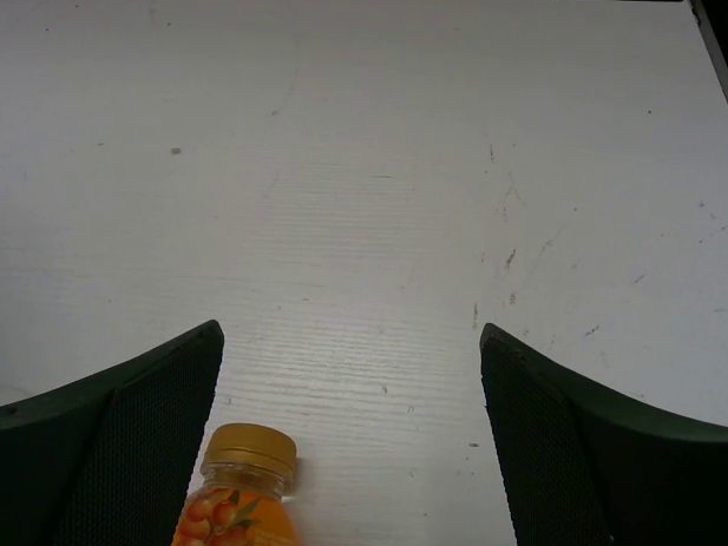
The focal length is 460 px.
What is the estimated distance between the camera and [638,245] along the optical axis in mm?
275

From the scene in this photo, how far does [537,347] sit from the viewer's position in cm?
24.8

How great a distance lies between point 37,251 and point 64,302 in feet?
0.145

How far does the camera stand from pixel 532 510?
98 mm

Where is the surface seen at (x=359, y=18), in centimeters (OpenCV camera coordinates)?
(-0.4, -20.9, 38.0)

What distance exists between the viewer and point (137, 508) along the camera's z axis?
0.096 meters

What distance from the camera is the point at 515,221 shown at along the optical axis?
0.285 metres

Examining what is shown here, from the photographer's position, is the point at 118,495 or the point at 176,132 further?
the point at 176,132

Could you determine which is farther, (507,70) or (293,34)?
(293,34)

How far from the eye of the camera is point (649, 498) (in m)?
0.057

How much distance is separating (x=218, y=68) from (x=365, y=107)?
121 mm

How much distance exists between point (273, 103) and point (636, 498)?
1.095 ft

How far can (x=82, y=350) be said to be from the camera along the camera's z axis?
25.5 centimetres

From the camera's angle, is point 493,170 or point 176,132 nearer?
point 493,170

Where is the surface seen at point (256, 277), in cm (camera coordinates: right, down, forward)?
(-6.3, 0.3, 27.2)

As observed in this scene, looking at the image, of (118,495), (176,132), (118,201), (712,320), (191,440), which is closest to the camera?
(118,495)

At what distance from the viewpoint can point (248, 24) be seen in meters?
0.381

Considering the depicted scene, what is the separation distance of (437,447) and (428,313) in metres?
0.072

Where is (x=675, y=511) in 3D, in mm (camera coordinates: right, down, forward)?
(38, 29, 55)

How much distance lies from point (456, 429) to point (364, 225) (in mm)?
130

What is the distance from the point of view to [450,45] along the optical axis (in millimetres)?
362

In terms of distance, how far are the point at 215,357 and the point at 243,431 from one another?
0.215 ft

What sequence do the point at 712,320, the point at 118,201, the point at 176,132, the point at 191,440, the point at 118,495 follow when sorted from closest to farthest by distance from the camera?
the point at 118,495, the point at 191,440, the point at 712,320, the point at 118,201, the point at 176,132
